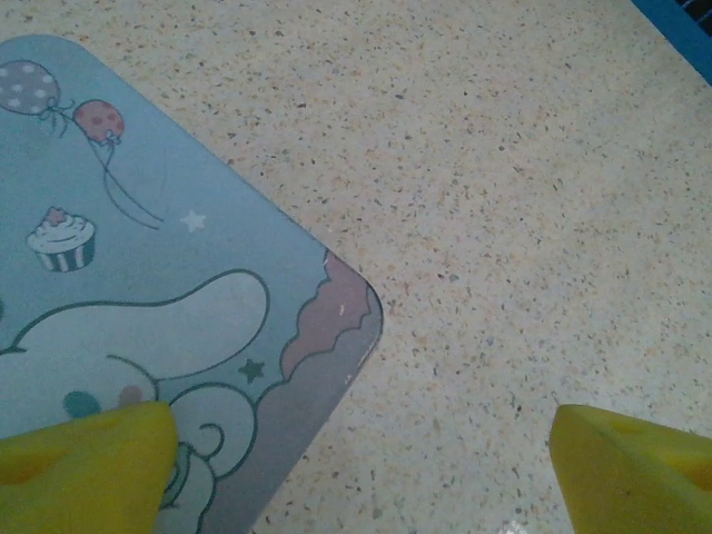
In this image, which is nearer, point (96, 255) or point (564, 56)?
point (96, 255)

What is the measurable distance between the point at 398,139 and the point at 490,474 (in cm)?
17.1

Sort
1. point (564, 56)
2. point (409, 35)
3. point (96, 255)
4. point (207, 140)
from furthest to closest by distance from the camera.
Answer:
point (564, 56) > point (409, 35) > point (207, 140) > point (96, 255)

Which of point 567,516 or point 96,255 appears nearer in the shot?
point 96,255

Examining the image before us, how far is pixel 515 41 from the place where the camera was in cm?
28.9

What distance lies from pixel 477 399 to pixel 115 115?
0.181m

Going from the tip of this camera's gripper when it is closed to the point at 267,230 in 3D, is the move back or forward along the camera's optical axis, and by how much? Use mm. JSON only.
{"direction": "forward", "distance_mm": 25}

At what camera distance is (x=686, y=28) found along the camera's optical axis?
366 mm

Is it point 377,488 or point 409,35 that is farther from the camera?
point 409,35

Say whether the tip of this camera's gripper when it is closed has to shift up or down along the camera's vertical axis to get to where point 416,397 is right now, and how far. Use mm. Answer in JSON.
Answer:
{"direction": "down", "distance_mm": 24}

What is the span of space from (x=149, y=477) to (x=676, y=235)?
0.316 meters

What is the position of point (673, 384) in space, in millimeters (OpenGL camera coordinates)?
(175, -65, -236)

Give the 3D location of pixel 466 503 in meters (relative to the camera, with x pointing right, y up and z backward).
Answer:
(0.048, -0.102, -0.185)

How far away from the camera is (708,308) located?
26.1 cm

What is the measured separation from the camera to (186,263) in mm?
109

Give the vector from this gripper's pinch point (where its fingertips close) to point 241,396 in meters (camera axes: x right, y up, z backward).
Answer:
(-0.029, 0.003, -0.011)

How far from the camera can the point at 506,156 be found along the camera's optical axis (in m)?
0.254

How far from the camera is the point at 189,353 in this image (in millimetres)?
103

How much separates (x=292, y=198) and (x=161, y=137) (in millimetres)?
92

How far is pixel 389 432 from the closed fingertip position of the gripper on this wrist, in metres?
0.100

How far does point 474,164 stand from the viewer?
0.803 ft

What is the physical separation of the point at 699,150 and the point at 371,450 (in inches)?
12.43

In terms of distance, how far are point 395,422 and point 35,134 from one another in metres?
0.161

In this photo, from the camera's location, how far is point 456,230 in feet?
0.745

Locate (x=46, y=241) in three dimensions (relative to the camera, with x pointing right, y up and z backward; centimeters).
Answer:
(-7.3, 0.6, -10.1)

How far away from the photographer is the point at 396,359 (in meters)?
0.196

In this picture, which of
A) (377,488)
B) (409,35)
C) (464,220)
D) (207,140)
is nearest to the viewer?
(377,488)
